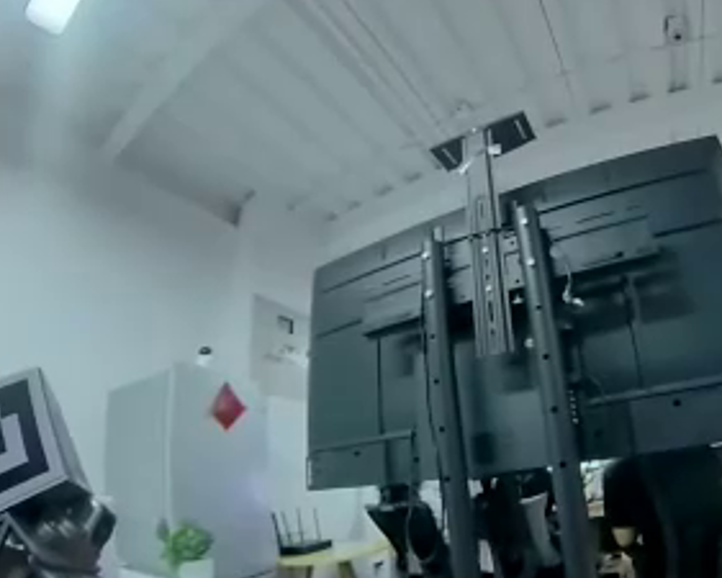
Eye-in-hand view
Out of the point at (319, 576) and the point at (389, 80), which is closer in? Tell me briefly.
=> It looks like the point at (319, 576) is nearer.
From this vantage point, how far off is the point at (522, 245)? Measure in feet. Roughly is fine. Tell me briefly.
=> The point at (522, 245) sits about 2 feet away.
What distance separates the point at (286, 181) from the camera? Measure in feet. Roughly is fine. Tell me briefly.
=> About 9 feet from the camera.
